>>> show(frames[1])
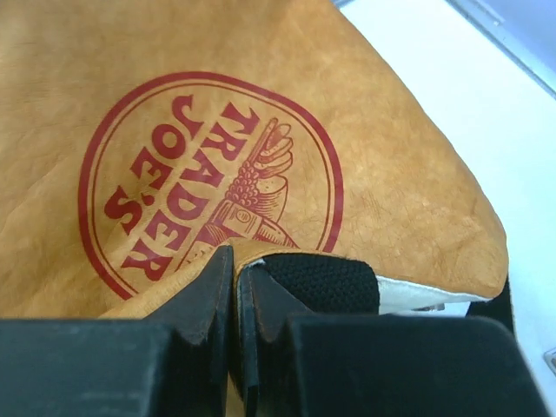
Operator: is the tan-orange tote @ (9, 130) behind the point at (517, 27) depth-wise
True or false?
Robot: False
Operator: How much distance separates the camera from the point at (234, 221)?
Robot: The point at (234, 221) lies at roughly 8.7in from the camera.
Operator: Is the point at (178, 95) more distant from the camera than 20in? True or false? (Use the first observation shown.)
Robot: False
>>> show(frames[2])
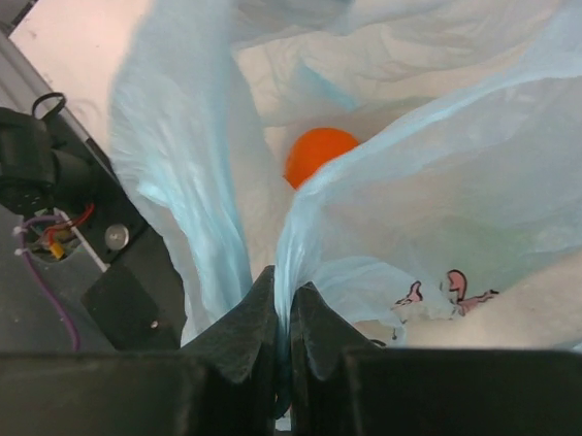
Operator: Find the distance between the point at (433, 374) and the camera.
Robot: Measured from the camera, the point at (433, 374) is 1.3in away.
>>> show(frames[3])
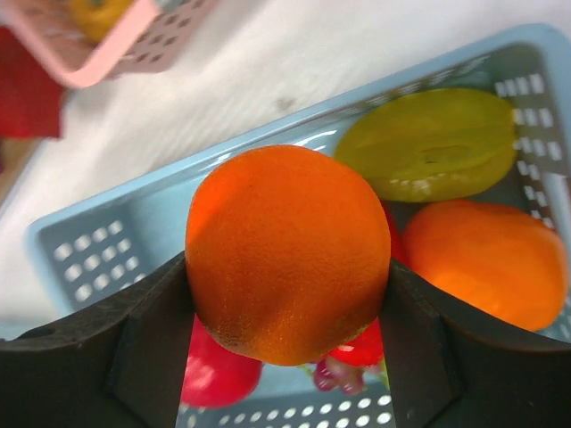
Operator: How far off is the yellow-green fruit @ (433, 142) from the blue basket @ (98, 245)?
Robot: As the crow flies, the blue basket @ (98, 245) to the yellow-green fruit @ (433, 142) is 8.9in.
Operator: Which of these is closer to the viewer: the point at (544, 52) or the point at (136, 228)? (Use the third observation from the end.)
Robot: Between the point at (544, 52) and the point at (136, 228), the lens is nearest to the point at (136, 228).
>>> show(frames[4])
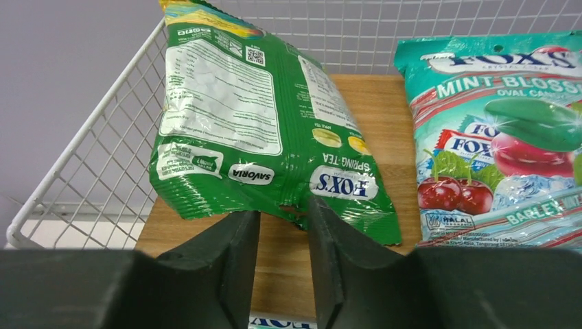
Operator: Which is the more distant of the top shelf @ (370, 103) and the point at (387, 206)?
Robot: Looking at the top shelf @ (370, 103) and the point at (387, 206), the one further back is the top shelf @ (370, 103).
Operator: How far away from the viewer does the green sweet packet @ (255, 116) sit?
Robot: Relative to the camera, the green sweet packet @ (255, 116) sits at a depth of 5.4in.
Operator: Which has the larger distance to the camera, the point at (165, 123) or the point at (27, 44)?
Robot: Looking at the point at (165, 123) and the point at (27, 44), the one further back is the point at (27, 44).
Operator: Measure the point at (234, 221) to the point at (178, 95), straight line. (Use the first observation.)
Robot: The segment joining the point at (234, 221) and the point at (178, 95) has a length of 3.3in.
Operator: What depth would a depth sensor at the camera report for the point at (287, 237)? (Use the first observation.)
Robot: From where the picture was taken, the point at (287, 237) is about 8.5in away.
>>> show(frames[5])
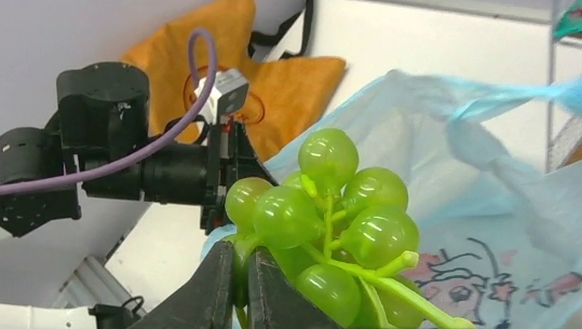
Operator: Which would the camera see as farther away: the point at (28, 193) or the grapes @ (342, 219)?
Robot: Out of the point at (28, 193) and the grapes @ (342, 219), the one further from the camera is the point at (28, 193).
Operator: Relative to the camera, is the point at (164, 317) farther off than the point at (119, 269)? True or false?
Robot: False
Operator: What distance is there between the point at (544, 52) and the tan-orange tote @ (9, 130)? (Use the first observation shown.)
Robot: A straight line from the point at (544, 52) to the tan-orange tote @ (9, 130) would be 26.8in long.
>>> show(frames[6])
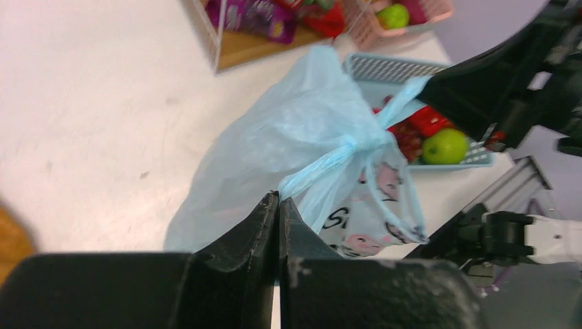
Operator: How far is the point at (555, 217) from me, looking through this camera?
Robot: Along the camera's viewing axis, the point at (555, 217) is 27.3in out.
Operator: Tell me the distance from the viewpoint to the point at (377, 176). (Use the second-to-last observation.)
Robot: The distance between the lens and the point at (377, 176) is 6.2in.
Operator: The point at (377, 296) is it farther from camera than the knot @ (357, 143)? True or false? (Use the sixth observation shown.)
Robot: False
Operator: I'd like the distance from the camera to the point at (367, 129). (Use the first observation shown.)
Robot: The point at (367, 129) appears at a camera distance of 9.1in.
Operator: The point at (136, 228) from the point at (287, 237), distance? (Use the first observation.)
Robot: The 3D distance between the point at (136, 228) and the point at (287, 237) comes to 3.5in.
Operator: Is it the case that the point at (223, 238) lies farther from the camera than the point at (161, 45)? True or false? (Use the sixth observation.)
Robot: False
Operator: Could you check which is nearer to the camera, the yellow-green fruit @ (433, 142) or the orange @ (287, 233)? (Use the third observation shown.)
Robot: In the depth comparison of the yellow-green fruit @ (433, 142) and the orange @ (287, 233), the closer one is the orange.
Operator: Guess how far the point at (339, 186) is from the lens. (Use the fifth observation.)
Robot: The point at (339, 186) lies at roughly 6.1in from the camera.
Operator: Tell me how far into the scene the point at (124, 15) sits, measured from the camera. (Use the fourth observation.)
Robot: Seen from the camera, the point at (124, 15) lies at a depth of 12.1in.
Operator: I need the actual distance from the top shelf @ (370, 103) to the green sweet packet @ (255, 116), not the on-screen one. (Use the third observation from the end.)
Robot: The distance of the top shelf @ (370, 103) from the green sweet packet @ (255, 116) is about 4.8in.
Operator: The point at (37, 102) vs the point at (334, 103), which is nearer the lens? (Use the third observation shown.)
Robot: Of the point at (37, 102) and the point at (334, 103), the lower depth value goes to the point at (334, 103).
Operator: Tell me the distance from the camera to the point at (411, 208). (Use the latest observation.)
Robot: The photo places the point at (411, 208) at a depth of 8.2in.
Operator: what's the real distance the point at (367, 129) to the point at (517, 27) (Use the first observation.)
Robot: The point at (517, 27) lies at a distance from the point at (367, 129) of about 20.6in.
